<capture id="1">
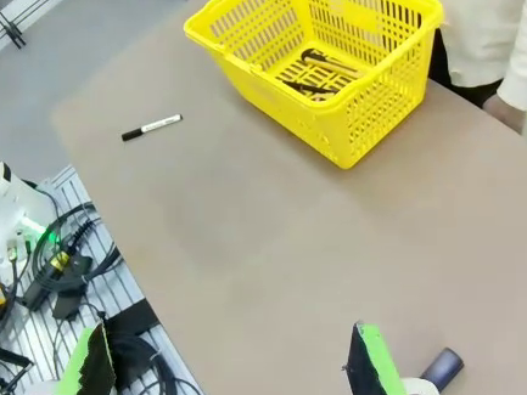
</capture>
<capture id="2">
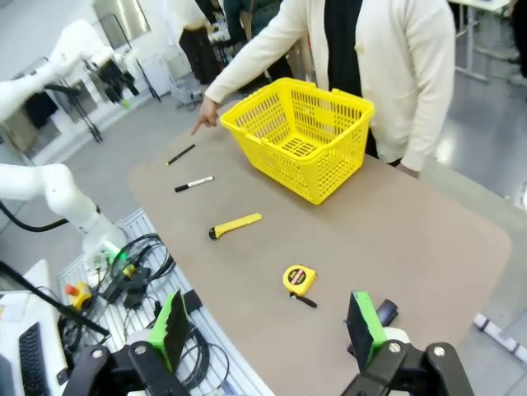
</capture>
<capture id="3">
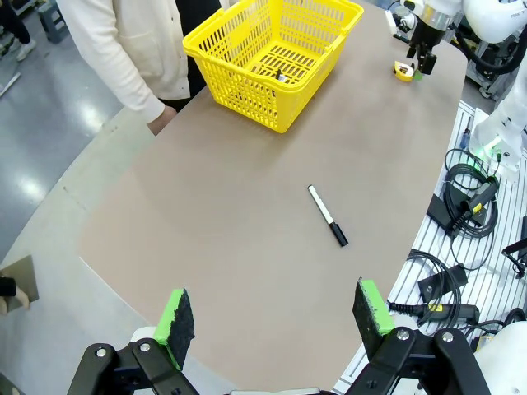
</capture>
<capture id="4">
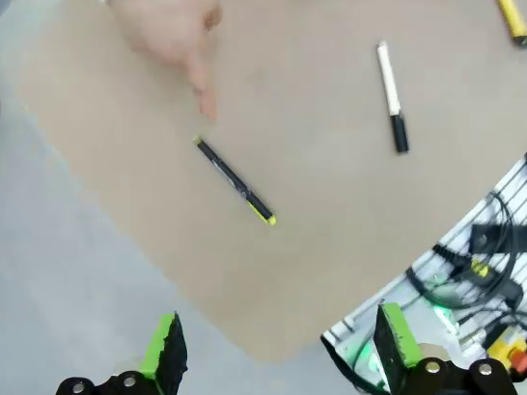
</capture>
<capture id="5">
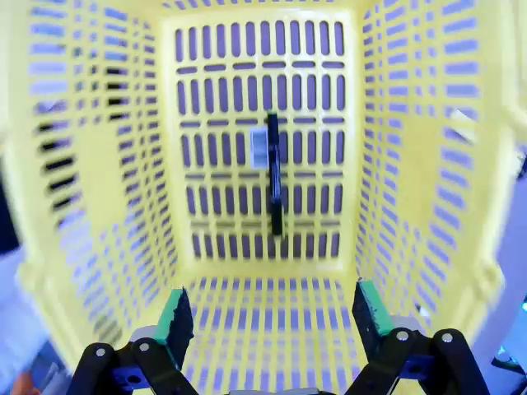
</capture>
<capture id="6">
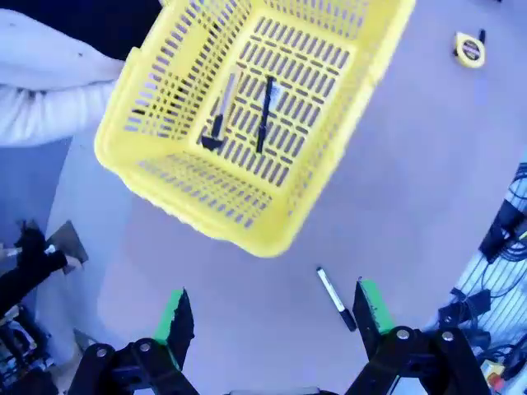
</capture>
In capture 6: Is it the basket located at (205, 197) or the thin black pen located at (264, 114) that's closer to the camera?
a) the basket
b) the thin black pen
a
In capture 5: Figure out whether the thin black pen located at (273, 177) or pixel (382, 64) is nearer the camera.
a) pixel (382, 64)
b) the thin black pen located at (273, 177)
a
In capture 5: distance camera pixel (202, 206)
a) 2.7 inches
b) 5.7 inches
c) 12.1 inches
c
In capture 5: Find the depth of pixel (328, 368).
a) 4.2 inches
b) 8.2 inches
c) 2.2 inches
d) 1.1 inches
b
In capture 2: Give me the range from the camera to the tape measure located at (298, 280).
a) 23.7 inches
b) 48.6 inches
a
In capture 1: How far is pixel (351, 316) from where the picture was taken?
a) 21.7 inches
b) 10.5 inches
a
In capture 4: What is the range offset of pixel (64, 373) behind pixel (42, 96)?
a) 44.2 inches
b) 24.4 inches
a
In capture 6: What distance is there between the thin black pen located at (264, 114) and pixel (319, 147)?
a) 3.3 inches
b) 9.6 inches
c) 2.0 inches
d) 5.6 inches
d
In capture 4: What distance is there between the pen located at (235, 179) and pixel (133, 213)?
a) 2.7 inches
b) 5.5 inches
b
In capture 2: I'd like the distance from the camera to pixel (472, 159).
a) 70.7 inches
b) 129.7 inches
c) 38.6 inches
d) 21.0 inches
a
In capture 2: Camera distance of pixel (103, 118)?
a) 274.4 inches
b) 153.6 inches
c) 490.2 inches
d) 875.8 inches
b
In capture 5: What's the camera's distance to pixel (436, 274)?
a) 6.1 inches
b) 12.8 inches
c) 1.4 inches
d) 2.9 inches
a
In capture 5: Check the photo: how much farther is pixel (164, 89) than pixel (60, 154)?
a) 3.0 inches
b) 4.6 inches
b
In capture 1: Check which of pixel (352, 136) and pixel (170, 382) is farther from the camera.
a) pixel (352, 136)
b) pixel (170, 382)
b
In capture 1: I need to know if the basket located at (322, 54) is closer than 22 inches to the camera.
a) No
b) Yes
a
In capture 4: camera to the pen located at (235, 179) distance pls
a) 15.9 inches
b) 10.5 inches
a
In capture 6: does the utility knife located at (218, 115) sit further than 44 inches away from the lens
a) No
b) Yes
a
